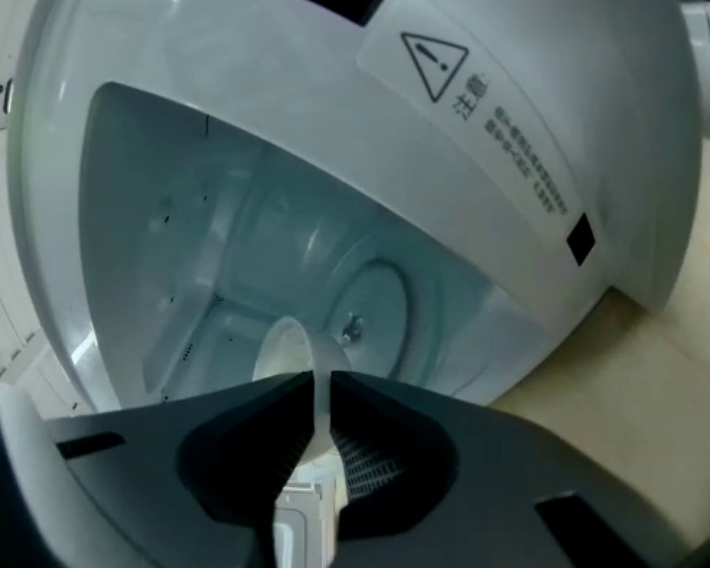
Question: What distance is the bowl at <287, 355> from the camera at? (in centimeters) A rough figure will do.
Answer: 15 cm.

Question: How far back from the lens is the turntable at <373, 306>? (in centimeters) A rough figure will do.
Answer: Looks like 24 cm.

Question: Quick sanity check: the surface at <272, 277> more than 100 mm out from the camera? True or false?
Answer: true

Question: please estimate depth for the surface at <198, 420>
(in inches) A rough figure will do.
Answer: It's about 2 in away.

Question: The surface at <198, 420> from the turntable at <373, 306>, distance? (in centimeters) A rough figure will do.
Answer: Close to 20 cm.

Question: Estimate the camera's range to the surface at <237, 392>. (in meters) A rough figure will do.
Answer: The camera is 0.07 m from the surface at <237, 392>.

